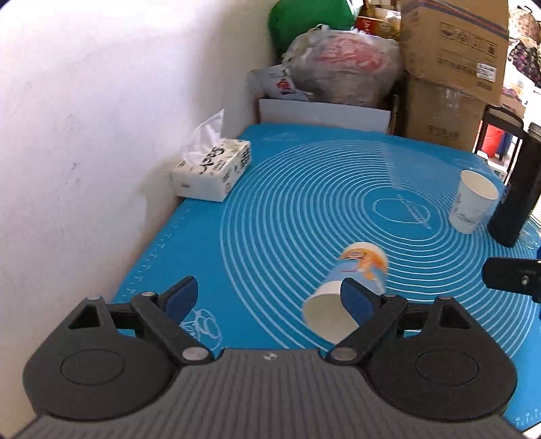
### Can you tell if pixel (101, 310) is more than 20cm away from the camera? Answer in JSON.
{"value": false}

### pixel (185, 138) further from lens than pixel (338, 122)
Answer in JSON.
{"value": false}

### What is the distance between the camera and pixel (437, 209) in cm? Answer in JSON.
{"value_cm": 35}

### I need to know if pixel (155, 34) is closer than 40cm to the camera. Answer in JSON.
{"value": true}

